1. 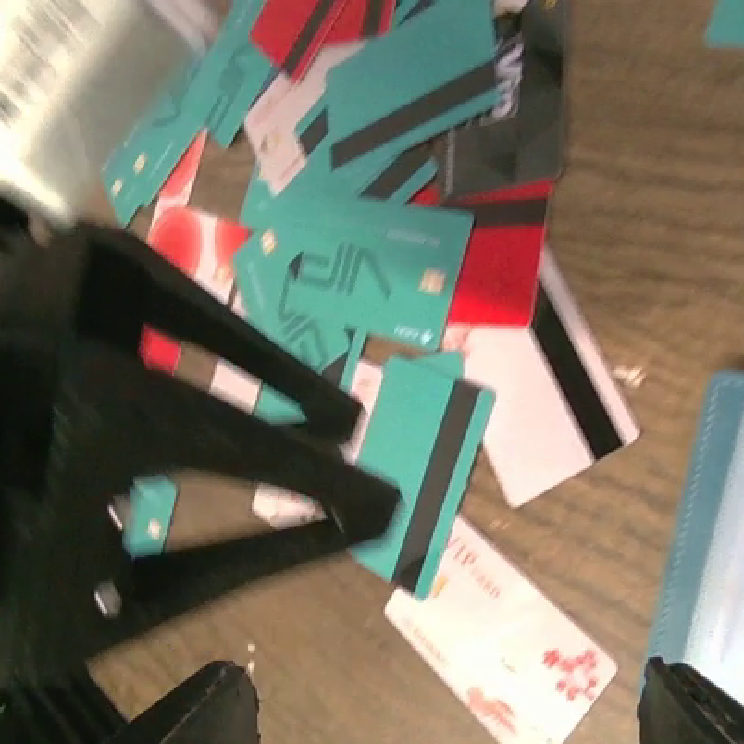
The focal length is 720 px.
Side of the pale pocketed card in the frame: right.
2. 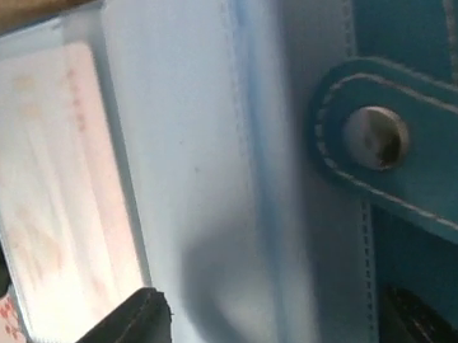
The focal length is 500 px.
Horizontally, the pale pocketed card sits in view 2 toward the left.
